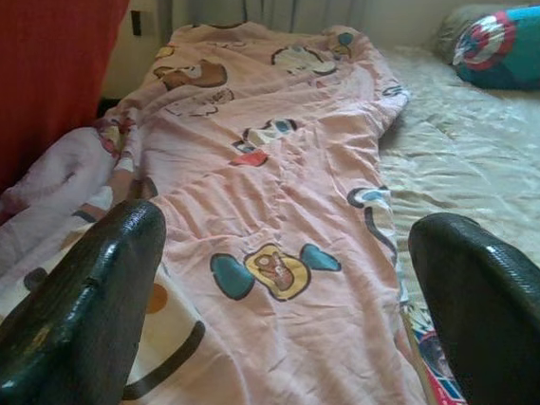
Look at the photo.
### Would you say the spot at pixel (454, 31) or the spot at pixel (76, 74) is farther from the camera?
the spot at pixel (454, 31)

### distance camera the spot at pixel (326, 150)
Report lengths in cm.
roughly 58.8 centimeters

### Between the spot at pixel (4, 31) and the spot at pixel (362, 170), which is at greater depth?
the spot at pixel (362, 170)

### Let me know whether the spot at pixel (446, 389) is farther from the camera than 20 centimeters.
yes

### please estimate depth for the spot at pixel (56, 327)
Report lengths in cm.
roughly 5.5 centimeters

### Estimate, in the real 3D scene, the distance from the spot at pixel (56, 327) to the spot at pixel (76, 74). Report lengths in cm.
roughly 52.2 centimeters

